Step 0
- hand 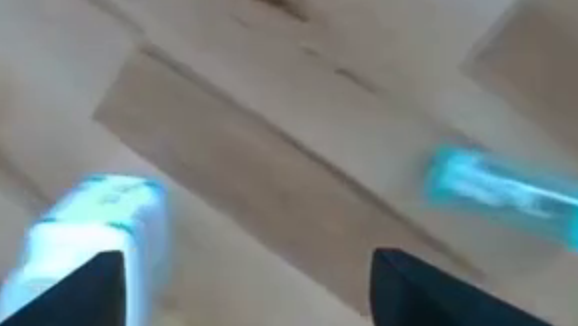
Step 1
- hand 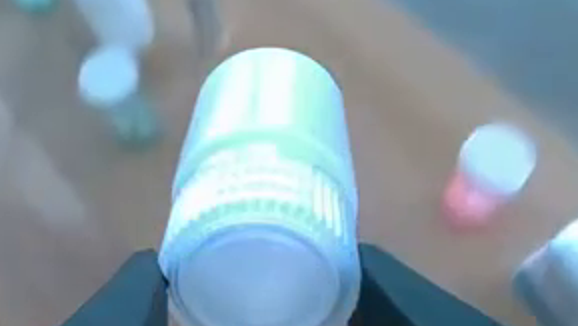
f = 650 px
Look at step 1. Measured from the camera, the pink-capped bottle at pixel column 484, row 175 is 26 centimeters away.
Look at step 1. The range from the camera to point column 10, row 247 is 47 centimeters.
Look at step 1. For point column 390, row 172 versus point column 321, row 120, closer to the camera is point column 321, row 120.
